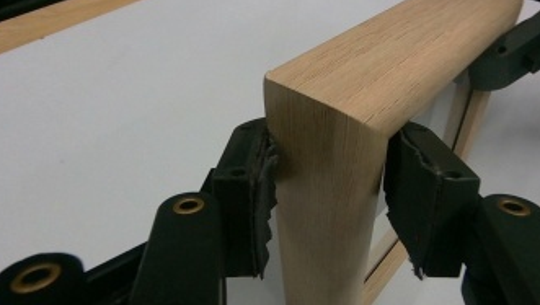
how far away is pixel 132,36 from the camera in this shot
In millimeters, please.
Measured from the camera, pixel 132,36 is 327 millimeters away.

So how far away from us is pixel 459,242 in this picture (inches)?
The camera is separated from pixel 459,242 by 3 inches.

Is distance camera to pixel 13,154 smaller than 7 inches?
No

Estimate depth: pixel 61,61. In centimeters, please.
The camera is separated from pixel 61,61 by 30 centimeters.

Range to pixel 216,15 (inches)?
Measured from the camera, pixel 216,15 is 14 inches away.

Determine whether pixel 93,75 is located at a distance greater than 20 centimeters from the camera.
Yes

